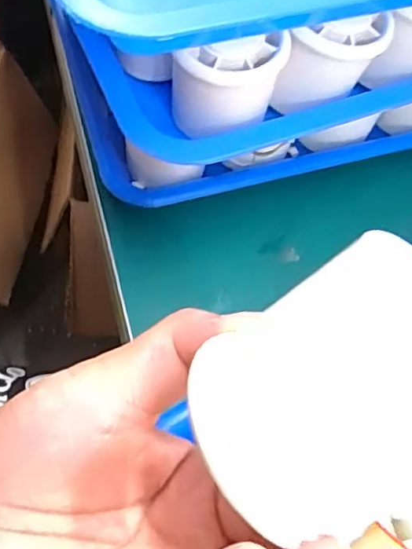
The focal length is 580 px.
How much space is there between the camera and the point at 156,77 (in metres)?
0.324

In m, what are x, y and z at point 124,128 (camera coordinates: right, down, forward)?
(-0.040, -0.071, 0.274)

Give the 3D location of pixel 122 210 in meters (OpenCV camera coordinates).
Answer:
(-0.071, -0.055, 0.476)

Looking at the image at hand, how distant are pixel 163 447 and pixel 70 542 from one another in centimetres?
3.9

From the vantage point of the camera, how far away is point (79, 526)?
0.180 meters

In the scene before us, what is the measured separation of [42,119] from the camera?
80.8 cm

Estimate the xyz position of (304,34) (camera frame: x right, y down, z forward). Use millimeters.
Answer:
(46, -115, 276)

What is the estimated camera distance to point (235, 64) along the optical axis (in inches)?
10.52

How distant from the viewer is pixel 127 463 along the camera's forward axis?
0.584ft

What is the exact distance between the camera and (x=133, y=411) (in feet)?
0.569

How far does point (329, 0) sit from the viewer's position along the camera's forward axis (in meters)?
0.234

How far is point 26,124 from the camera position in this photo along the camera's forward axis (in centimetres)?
79.2

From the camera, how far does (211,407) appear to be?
0.140 meters
